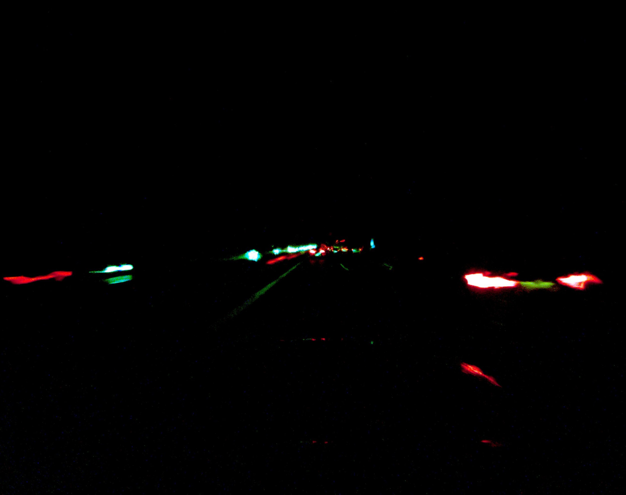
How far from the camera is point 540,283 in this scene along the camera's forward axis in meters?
2.45

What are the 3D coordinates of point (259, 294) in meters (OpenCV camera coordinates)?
(-1.93, 1.59, 7.85)

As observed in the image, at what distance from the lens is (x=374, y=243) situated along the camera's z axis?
65.2 metres

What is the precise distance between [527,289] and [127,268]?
3112 cm

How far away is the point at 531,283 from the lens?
2493mm

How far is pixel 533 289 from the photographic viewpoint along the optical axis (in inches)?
97.0

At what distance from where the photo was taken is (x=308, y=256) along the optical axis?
97.4 feet

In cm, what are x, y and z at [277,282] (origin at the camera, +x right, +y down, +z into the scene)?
(-180, 163, 1068)

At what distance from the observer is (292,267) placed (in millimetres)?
18638

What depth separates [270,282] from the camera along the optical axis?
10.2 m

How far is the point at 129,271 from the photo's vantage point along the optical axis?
80.3 ft

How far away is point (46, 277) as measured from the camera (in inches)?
527

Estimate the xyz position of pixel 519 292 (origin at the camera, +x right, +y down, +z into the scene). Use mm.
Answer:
(2210, 496, 2559)

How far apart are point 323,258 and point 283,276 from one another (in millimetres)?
17173
